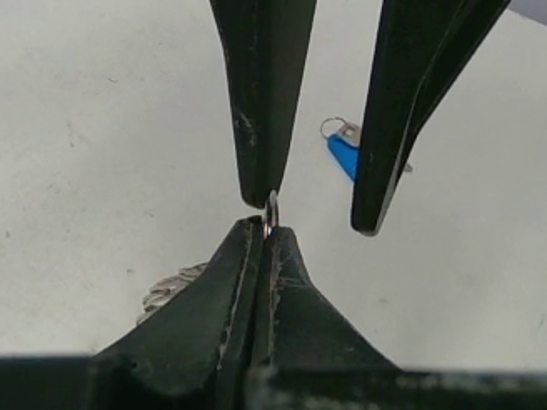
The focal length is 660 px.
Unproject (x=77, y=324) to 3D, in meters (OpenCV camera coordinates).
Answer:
(-0.090, 0.054, 0.306)

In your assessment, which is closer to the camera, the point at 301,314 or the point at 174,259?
the point at 301,314

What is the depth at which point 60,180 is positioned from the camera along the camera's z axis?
361 mm

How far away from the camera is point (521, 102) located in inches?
19.37

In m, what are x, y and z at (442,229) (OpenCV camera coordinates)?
(0.100, 0.014, 0.389)

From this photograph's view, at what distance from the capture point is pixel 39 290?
314 millimetres

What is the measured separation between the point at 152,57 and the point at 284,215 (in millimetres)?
160

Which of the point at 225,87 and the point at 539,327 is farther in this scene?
the point at 225,87

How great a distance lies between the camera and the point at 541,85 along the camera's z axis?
1.678ft

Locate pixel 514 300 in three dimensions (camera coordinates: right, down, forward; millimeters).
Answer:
(133, 53, 363)

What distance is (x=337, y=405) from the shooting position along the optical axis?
0.033 m

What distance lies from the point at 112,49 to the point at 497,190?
275 mm

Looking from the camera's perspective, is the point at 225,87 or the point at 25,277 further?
the point at 225,87

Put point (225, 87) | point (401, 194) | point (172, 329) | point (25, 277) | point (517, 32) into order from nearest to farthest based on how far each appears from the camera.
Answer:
point (172, 329) → point (25, 277) → point (401, 194) → point (225, 87) → point (517, 32)

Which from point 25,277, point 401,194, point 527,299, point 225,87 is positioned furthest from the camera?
point 225,87

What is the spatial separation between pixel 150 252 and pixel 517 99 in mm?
311

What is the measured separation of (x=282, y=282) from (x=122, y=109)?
32.5cm

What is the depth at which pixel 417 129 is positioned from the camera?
146 mm

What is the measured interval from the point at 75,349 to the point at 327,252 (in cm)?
13.9

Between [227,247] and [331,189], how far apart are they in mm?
271

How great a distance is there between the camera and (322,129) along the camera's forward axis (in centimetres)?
43.0

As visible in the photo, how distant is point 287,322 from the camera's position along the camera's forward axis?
0.297ft

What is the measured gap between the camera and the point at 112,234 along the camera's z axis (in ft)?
1.129
